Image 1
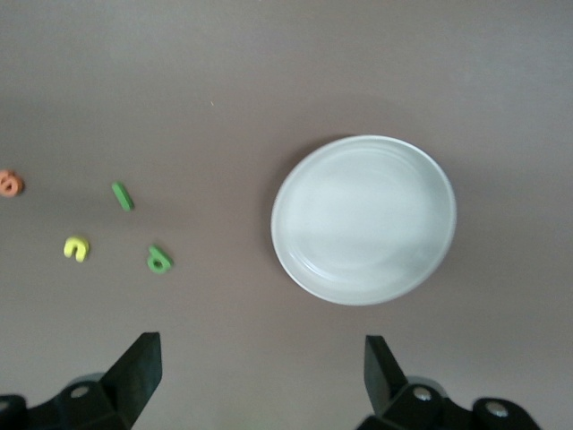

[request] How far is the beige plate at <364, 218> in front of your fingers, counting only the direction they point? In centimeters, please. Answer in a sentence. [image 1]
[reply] Along the gripper's pointing direction, the beige plate at <364, 218> lies ahead of the fingertips by 23.7 cm.
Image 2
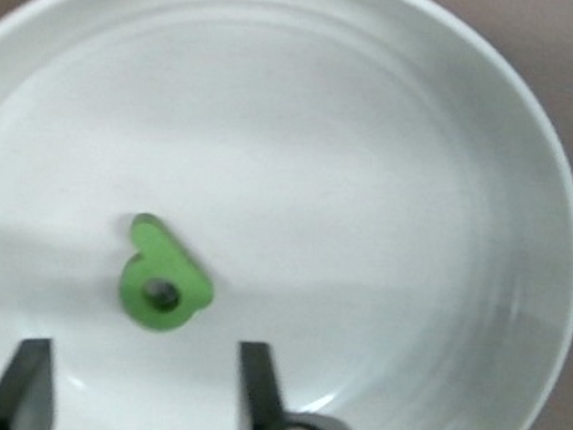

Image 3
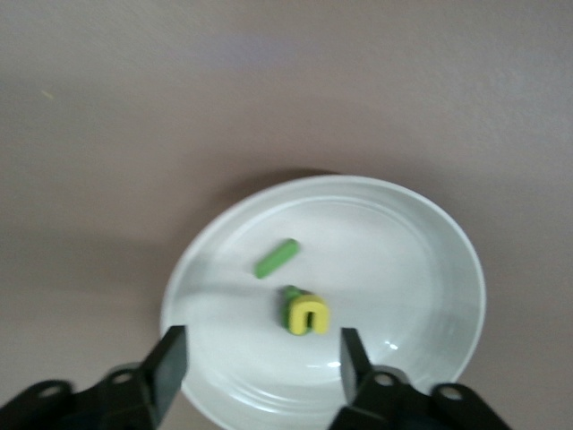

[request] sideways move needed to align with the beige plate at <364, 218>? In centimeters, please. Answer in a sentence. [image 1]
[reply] The side offset from the fingertips to the beige plate at <364, 218> works out to 9.9 cm right.
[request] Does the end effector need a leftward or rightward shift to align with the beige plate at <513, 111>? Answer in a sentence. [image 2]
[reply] Relative to my fingers, the beige plate at <513, 111> is on my right.
